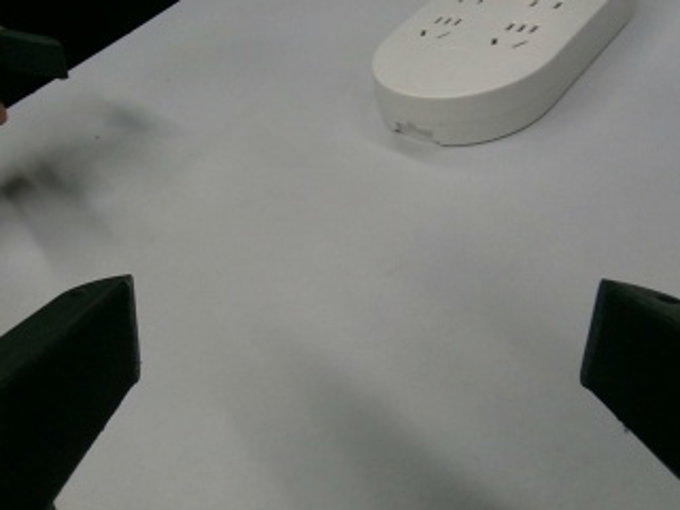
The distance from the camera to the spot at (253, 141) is 30.0 cm.
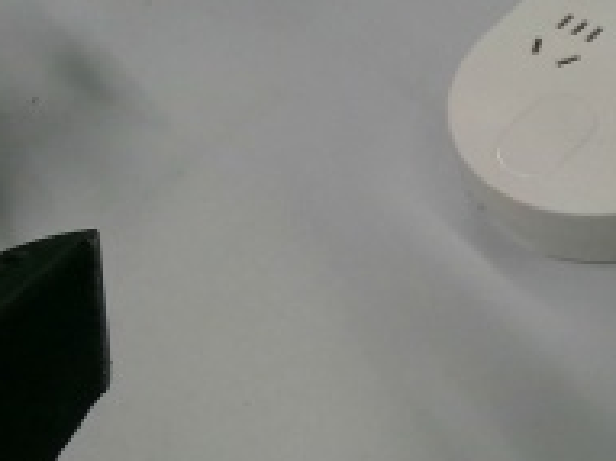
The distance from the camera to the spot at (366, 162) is 27.7 cm.
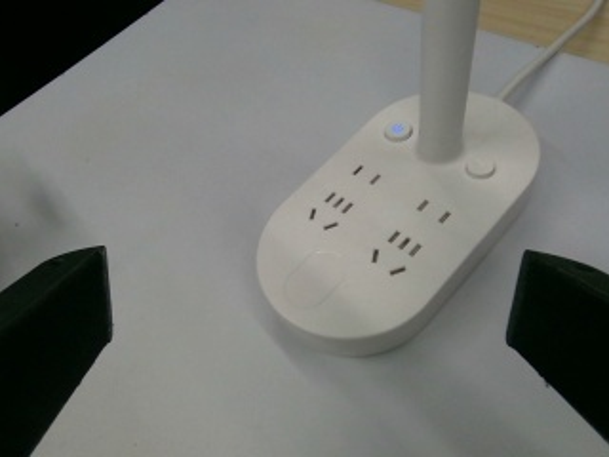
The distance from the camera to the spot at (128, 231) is 30.0 cm.
